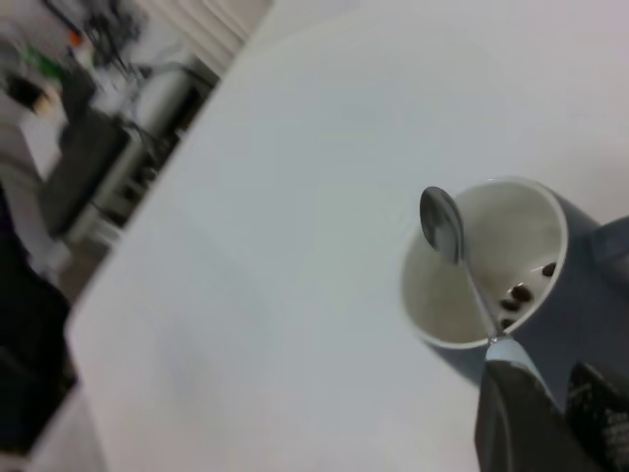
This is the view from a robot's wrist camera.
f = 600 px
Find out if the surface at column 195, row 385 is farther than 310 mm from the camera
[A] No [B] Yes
B
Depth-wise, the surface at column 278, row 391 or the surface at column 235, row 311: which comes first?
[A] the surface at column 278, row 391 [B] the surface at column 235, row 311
A
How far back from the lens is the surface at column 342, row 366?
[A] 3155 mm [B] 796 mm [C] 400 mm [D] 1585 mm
C
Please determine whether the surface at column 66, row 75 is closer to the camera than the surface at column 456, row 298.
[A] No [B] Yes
A
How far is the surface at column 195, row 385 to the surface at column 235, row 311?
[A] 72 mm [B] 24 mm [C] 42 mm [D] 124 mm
A
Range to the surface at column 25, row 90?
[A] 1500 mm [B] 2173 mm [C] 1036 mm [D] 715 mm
B
